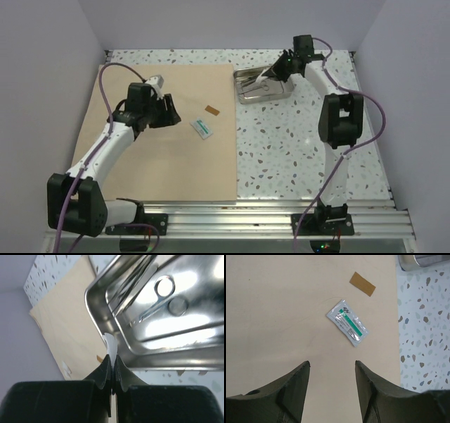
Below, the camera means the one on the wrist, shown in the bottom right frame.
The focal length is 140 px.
The width of the packet at (347, 322) is 47mm.
The maximum extent of the brown strip at (362, 283) is roughly 57mm.
Depth comparison of the tan wrap sheet at (279, 308) and the packet at (347, 322): the farther is the packet.
The longest visible dimension of the packet at (347, 322) is 92mm.
